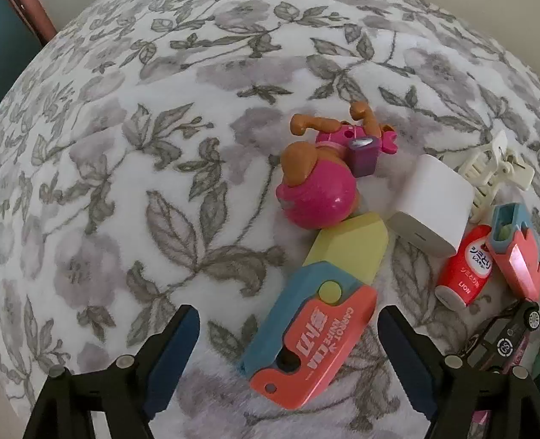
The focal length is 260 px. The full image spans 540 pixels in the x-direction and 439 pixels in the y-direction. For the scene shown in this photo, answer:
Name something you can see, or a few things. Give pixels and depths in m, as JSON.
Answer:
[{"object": "red stain-remover bottle", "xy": [464, 274], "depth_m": 0.107}, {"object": "white charger cube", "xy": [432, 210], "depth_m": 0.111}]

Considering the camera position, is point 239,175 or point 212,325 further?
point 239,175

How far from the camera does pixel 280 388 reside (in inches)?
3.91

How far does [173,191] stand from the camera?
155 millimetres

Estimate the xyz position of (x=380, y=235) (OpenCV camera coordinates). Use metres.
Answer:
(0.056, 0.008, 0.124)

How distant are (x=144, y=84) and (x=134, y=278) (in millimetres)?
165

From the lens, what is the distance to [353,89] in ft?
0.536

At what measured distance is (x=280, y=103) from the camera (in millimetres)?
167

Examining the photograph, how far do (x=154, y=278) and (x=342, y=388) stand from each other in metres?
0.123

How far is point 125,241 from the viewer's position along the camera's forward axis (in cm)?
14.9

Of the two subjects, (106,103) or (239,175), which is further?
(106,103)

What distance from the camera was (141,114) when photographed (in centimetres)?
17.7

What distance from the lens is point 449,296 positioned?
0.111 metres

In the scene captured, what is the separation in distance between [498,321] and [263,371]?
0.131 m

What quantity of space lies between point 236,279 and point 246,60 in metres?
0.153

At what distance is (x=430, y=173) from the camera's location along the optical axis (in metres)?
0.117

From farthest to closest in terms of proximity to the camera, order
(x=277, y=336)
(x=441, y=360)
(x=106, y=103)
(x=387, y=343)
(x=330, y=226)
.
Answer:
(x=106, y=103)
(x=330, y=226)
(x=277, y=336)
(x=387, y=343)
(x=441, y=360)

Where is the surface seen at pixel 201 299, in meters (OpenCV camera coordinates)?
(-0.038, 0.043, 0.135)
